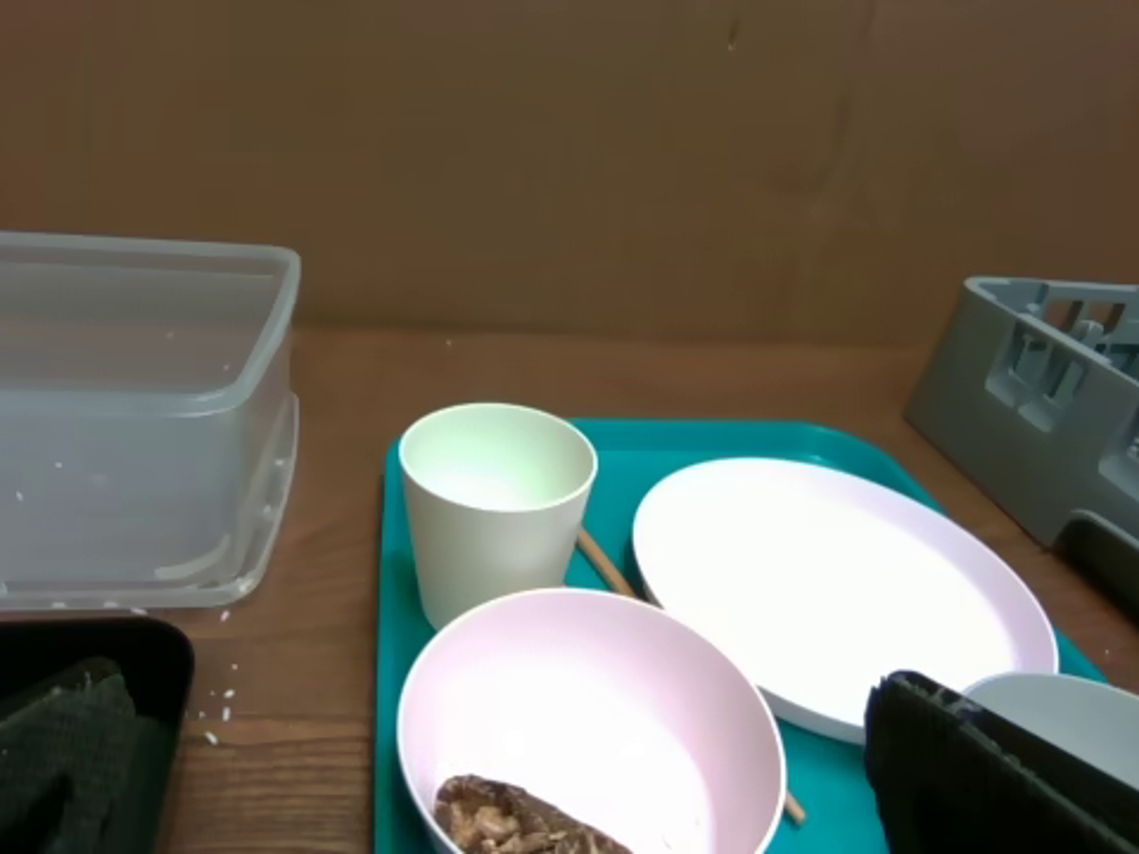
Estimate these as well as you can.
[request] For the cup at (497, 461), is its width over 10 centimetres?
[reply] no
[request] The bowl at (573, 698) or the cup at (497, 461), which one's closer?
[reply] the bowl
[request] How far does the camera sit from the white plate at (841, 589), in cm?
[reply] 37.3 centimetres
